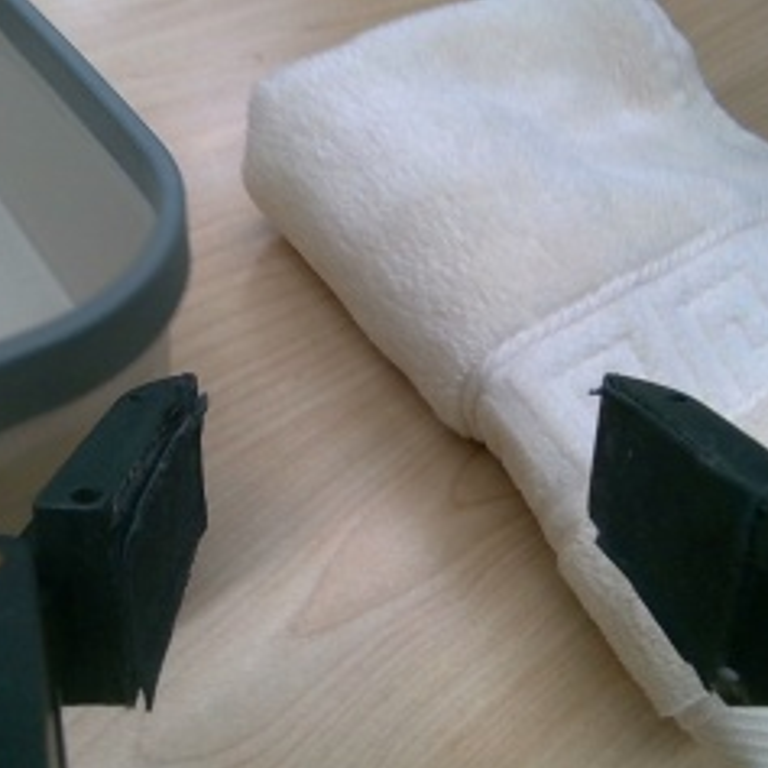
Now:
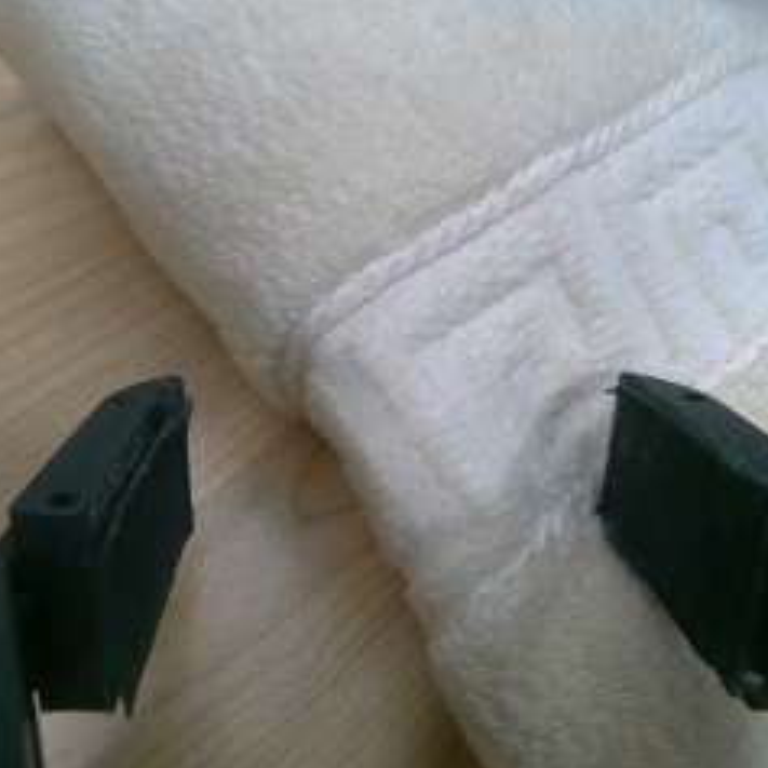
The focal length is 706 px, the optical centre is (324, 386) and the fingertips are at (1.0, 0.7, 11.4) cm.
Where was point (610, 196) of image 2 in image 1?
[661, 301]
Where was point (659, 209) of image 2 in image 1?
[692, 310]
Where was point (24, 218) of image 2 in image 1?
[265, 308]
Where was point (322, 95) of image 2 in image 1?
[489, 240]
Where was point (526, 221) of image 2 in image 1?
[609, 313]
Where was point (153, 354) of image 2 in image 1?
[357, 398]
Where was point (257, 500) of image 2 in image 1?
[424, 494]
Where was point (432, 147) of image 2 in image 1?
[553, 270]
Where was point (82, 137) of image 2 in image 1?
[327, 258]
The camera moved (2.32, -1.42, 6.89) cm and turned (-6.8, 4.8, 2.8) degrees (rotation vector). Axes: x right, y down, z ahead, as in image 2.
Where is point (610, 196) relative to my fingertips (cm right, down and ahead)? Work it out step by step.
Match in image 1: (661, 301)
Lens distortion: small, but the shift is too small to rely on once the turn is undone
Depth by eye: about 11.0 cm
Right of the camera = (x - centre x) * depth / focal length = (610 - 324) * 11.0 / 706 = 4.5 cm
Down from the camera = (y - centre y) * depth / focal length = (196 - 386) * 11.0 / 706 = -3.0 cm
From the fingertips = (right, down, depth) - fingertips = (4.5, -3.0, 11.0) - (1.0, 0.7, 11.4) = (3.5, -3.7, -0.4) cm
Is that point where the fingertips would close? no
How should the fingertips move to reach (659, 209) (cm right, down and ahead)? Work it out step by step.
Match in image 1: (692, 310)
Lens distortion: small
Without the rotation = (692, 310) rotated by (6.8, -4.8, -2.8) degrees = (621, 212)
Shift in x = 621 - 659 = -38 px
Pixels from centre = 621 - 324 = 297 px
Depth = (focal length * move right - pixels from centre * move ahead) / shift = (706 * 2.32 - 297 * 6.89) / (-38) = (1637.92 - 2046.33) / (-38) = -408.41 / (-38) = 10.7 cm
Right of the camera = (x - centre x) * depth / focal length = (659 - 324) * 10.7 / 706 = 5.1 cm
Down from the camera = (y - centre y) * depth / focal length = (209 - 386) * 10.7 / 706 = -2.7 cm
From the fingertips = (right, down, depth) - fingertips = (5.1, -2.7, 10.7) - (1.0, 0.7, 11.4) = (4.1, -3.4, -0.7) cm
Is that point where the fingertips would close? no
